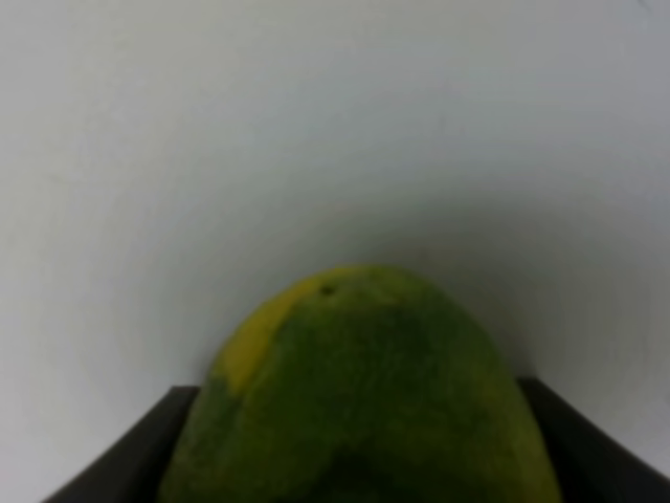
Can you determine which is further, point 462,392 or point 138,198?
point 138,198

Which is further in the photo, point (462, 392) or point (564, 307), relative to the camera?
point (564, 307)

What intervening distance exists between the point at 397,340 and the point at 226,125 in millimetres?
49

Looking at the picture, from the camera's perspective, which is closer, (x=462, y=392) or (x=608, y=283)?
(x=462, y=392)

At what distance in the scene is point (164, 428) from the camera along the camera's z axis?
0.099 metres

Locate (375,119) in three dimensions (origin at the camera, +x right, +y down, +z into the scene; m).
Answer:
(0.007, -0.023, 0.108)

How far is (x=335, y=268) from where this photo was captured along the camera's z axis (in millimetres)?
110

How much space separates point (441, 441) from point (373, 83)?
0.193 feet

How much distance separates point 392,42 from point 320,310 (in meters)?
0.046

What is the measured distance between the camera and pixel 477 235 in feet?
0.369

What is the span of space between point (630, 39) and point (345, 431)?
0.076 meters

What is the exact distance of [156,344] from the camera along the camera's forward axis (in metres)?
0.124

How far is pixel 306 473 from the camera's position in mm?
77

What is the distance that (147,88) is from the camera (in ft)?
0.356

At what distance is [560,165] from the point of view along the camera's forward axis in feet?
0.354

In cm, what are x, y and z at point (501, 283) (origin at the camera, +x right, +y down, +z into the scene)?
(3.1, 0.5, 11.5)

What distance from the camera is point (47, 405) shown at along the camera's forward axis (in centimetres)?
13.0

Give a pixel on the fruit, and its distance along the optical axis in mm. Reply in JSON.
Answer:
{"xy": [356, 398], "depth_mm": 81}
